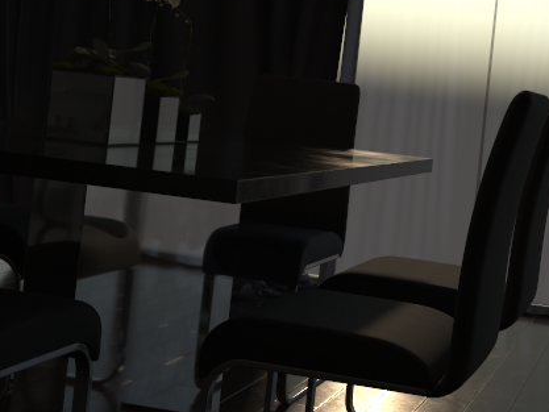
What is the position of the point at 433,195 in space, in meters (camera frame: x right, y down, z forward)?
(0.74, -0.05, 5.38)

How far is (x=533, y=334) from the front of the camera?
16.0 feet

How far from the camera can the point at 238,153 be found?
272 centimetres

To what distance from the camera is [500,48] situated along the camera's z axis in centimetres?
526

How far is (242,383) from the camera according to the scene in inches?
145

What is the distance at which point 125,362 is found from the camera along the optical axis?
2.73m

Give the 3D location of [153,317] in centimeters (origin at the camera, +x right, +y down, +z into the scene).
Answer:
(-28, 26, 284)

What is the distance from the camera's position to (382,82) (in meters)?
5.45

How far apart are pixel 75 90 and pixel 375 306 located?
78 centimetres

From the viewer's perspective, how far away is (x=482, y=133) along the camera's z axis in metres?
5.31

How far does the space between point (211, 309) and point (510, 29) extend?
2.67 meters

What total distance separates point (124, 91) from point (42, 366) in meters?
0.59

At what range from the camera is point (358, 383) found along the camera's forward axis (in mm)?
2150

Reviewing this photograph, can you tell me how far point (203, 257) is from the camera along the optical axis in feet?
10.1

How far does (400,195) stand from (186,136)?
2631 mm

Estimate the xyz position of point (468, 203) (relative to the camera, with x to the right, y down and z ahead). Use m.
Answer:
(0.90, -0.01, 5.36)
